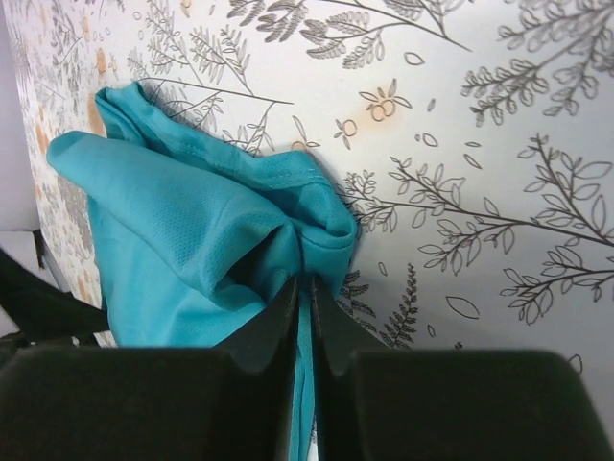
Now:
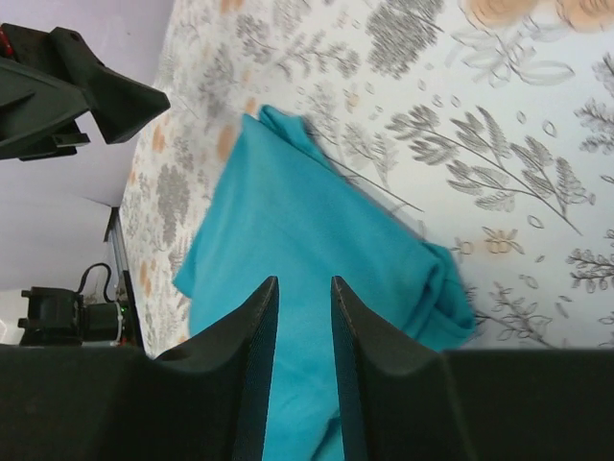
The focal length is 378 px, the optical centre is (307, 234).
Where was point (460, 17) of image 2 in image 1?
out of view
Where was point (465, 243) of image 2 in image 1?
[347, 122]
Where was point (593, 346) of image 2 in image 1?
[519, 193]
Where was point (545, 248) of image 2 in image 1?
[433, 88]
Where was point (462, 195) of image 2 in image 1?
[327, 62]
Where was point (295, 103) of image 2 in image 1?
[137, 33]
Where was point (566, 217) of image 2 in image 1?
[446, 35]
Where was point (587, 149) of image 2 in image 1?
out of view
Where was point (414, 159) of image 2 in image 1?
[266, 42]
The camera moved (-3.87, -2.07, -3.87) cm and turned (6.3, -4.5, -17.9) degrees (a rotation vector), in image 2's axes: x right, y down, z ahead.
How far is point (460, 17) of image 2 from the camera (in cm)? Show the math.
In image 1: out of view, so can't triangulate
Estimated depth: about 18.3 cm
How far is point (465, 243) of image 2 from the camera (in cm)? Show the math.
In image 1: (347, 122)
Lens distortion: small
With the camera's turn undone = (347, 122) rotated by (-6.3, 4.5, 17.9) degrees = (402, 186)
Disparity in x = 402 - 465 = -63 px
Pixels from centre = 402 - 307 = 95 px
Depth = (focal length * move right - pixels from centre * move ahead) / disparity = (378 * (-3.87) - 95 * (-3.87)) / (-63) = (-1462.86 - (-367.65)) / (-63) = -1095.21 / (-63) = 17.4 cm
